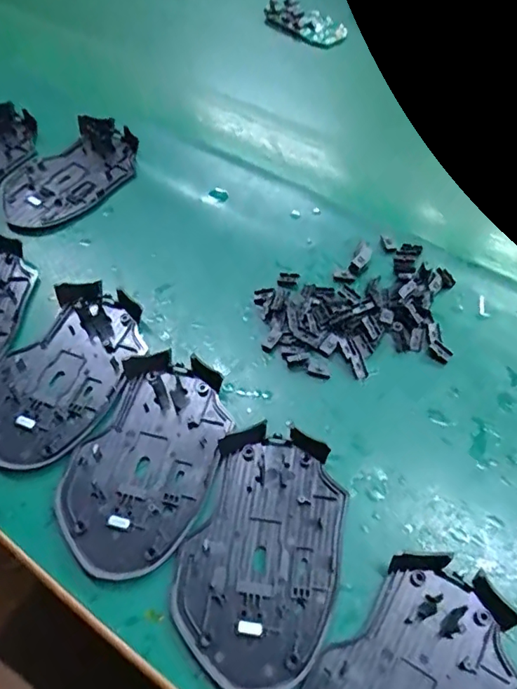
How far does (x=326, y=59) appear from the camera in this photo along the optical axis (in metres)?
0.525

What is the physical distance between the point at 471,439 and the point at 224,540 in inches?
5.62

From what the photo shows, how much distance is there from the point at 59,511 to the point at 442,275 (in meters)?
0.266

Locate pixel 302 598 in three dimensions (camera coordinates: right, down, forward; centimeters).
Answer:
(2.0, 11.7, 23.4)

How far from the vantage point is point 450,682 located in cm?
21.6

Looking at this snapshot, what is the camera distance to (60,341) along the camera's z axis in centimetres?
31.5

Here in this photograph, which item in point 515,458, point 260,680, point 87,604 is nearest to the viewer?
point 260,680

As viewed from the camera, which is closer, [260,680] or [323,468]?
[260,680]

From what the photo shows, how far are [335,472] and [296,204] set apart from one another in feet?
0.669

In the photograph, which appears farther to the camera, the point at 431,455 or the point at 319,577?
the point at 431,455

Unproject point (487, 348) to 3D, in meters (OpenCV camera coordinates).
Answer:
(0.137, 0.003, 0.304)

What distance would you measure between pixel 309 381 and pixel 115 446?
4.52 inches

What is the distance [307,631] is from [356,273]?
20.9 cm

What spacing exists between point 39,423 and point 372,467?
18.4 centimetres

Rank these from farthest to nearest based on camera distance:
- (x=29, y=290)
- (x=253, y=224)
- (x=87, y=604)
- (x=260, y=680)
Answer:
(x=253, y=224) > (x=29, y=290) > (x=87, y=604) > (x=260, y=680)

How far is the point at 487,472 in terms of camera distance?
0.266 m

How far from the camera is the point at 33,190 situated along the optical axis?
382mm

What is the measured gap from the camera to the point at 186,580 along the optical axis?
0.786ft

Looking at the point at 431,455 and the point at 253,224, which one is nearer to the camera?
the point at 431,455

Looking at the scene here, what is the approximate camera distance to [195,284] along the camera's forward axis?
0.339 m

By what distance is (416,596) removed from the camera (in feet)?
0.769

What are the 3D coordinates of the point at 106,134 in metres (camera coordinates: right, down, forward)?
(-0.119, -0.165, 0.402)

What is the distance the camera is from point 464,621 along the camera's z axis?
0.228 metres
